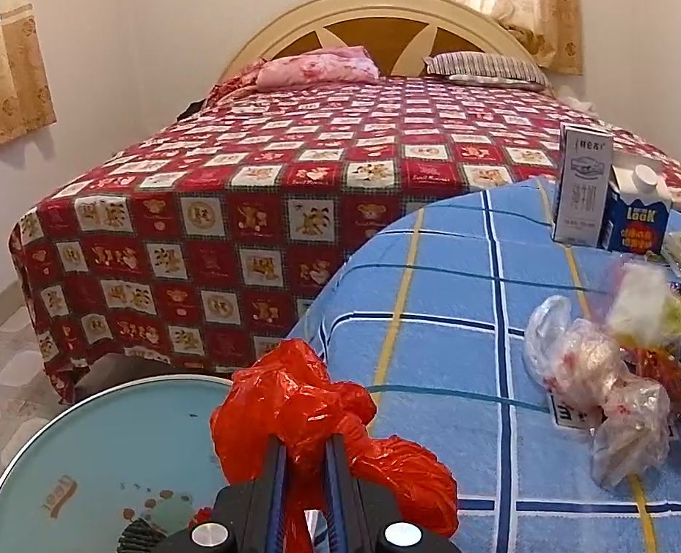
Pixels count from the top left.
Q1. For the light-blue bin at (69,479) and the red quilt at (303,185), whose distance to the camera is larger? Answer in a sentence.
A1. In this photo, of the light-blue bin at (69,479) and the red quilt at (303,185), the more distant one is the red quilt.

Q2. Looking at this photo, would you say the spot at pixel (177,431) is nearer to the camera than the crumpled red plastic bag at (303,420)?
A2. no

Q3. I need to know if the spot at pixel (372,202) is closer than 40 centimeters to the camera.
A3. no

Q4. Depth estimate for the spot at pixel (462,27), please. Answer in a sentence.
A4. The spot at pixel (462,27) appears at a camera distance of 2.237 meters.

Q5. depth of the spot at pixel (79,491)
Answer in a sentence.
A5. Measured from the camera, the spot at pixel (79,491) is 0.281 meters away.

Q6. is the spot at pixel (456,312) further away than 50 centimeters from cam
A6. no

